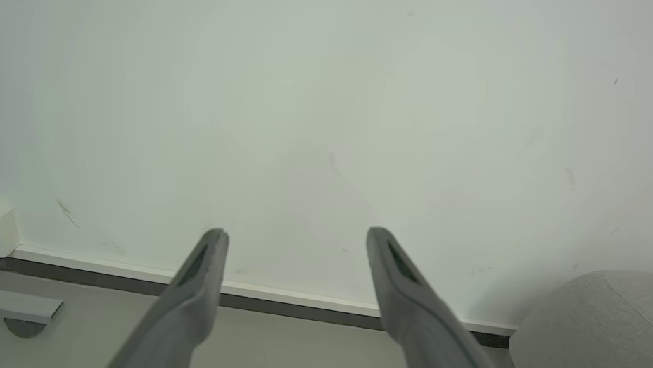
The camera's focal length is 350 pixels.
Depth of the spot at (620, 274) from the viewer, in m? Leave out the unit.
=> 0.584
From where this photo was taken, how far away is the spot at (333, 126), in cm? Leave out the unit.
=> 57.1
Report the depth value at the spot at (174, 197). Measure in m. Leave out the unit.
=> 0.596
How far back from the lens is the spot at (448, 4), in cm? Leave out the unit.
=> 51.4
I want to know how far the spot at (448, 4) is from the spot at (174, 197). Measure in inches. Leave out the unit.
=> 20.8
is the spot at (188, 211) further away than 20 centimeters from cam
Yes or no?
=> yes
